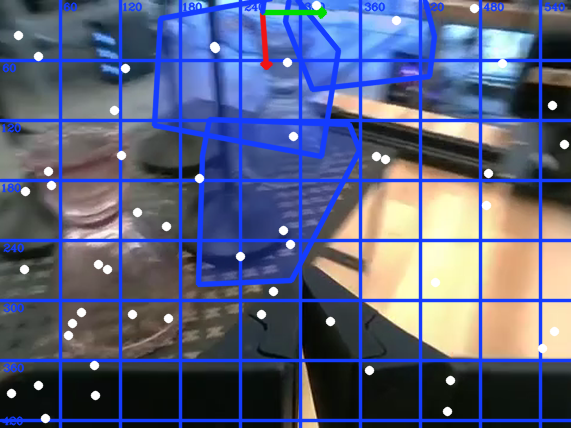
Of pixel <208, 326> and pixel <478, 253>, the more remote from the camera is pixel <478, 253>.
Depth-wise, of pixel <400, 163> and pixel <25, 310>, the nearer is pixel <25, 310>.
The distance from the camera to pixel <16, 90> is three hundred four centimetres.
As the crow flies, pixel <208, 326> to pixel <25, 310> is ten centimetres.
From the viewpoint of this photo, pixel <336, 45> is three hundred ninety-three centimetres away.
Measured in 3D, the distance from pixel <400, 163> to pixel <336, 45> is three hundred seventy-two centimetres.
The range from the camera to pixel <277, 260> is twenty-two centimetres.
